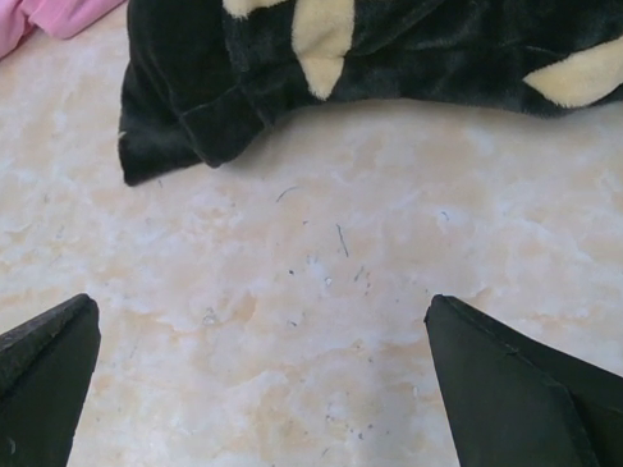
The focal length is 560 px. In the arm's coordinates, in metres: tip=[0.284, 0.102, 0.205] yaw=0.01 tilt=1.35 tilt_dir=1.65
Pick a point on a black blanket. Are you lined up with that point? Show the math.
Black blanket: pixel (543, 17)
Where the gripper would land if lowered vertically: (375, 413)
Gap right in the picture ≈ 0.113 m
Gap up in the picture ≈ 0.167 m
Picture right, in the arm's axes = (cos(yaw), sin(yaw)) = (cos(0.01), sin(0.01)) = (1.000, 0.010)
Picture up, in the arm's axes = (-sin(yaw), cos(yaw)) = (-0.010, 1.000)
Move = gap right · picture right + gap up · picture up = 0.113 · (1.000, 0.010) + 0.167 · (-0.010, 1.000) = (0.111, 0.168) m
Goal = tip + move = (0.284, 0.102) + (0.111, 0.168) = (0.395, 0.270) m
Distance to move = √(0.111² + 0.168²) = 0.201 m
Lined up (within 0.02 m)? 0.201 ≥ 0.02, so no
